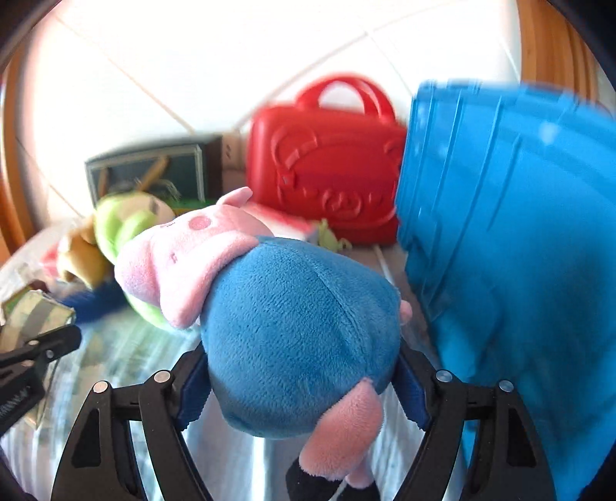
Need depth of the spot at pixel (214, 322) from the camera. ~8.1cm.
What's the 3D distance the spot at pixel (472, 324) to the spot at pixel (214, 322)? ~18.0cm.
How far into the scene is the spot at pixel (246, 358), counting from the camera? ~7.3cm.
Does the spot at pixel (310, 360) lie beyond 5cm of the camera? Yes.
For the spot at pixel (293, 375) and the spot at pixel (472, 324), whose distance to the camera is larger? The spot at pixel (472, 324).
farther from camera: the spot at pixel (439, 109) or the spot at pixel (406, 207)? The spot at pixel (406, 207).
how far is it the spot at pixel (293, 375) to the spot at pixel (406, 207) ~28.7cm.
